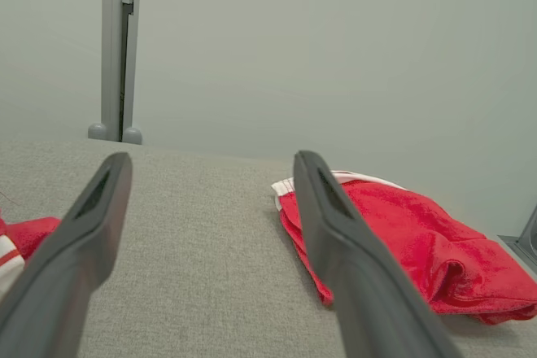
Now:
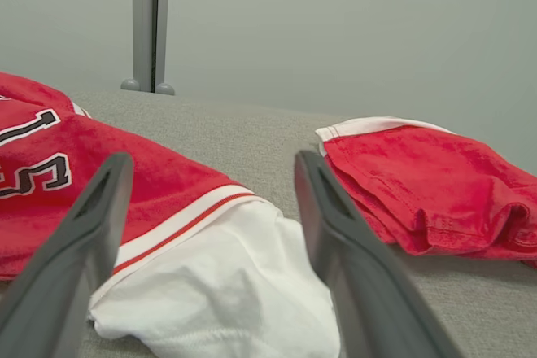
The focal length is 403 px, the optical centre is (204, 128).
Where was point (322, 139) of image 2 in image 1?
[278, 193]
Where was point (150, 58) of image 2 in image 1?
[119, 103]
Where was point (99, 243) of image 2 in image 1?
on the gripper
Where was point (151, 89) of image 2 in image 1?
[119, 134]
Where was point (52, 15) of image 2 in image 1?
[21, 60]
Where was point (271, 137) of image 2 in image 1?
[231, 190]
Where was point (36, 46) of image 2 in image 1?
[3, 90]
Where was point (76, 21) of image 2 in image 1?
[44, 66]
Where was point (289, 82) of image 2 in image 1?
[254, 127]
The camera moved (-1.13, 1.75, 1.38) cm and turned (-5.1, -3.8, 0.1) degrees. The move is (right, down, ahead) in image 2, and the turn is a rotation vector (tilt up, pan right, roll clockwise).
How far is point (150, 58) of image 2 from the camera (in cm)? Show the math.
In image 1: (119, 103)
Lens distortion: small
Corrected for the turn = (119, 103) rotated by (5.1, 3.8, -0.1) degrees = (146, 67)
Disparity in y = 67 − 58 = 9 px, too small to triangulate
Depth by eye ≈ 81.6 cm
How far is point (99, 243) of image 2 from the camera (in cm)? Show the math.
In image 1: it moves with the camera, so can't triangulate
Depth by eye ≈ 8.2 cm
